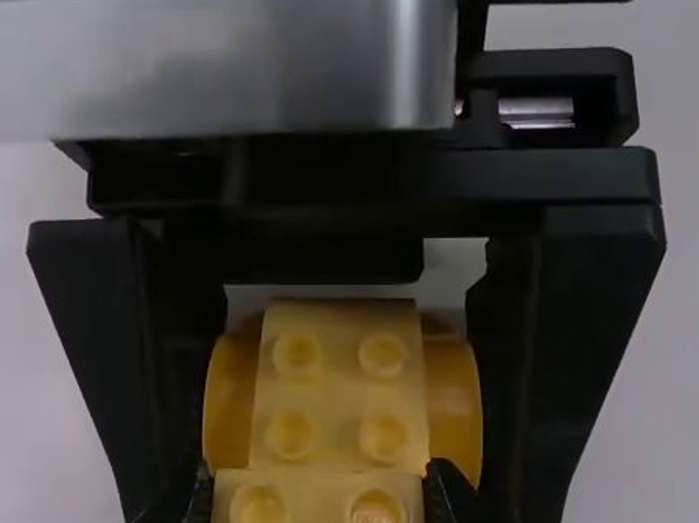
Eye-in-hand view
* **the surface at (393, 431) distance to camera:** 4.1 in
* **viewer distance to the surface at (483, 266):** 7.1 in
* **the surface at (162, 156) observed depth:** 3.8 in
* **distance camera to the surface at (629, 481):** 5.7 in
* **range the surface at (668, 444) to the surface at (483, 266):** 2.5 in
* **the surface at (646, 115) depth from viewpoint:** 9.0 in
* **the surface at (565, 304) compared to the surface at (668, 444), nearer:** the surface at (565, 304)
